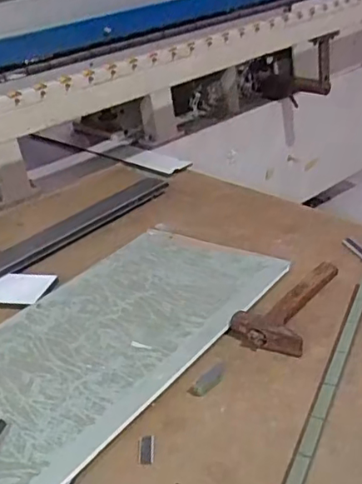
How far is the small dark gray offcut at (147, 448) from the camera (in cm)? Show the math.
Edges: (147, 435), (146, 465)
True span ≈ 3.9 cm
Span in pixels = sqrt((147 - 146)^2 + (465 - 435)^2) = 30 px
Focal length ≈ 570 px
Depth = focal length * true span / span in pixels = 570 * 3.9 / 30 = 74.1 cm
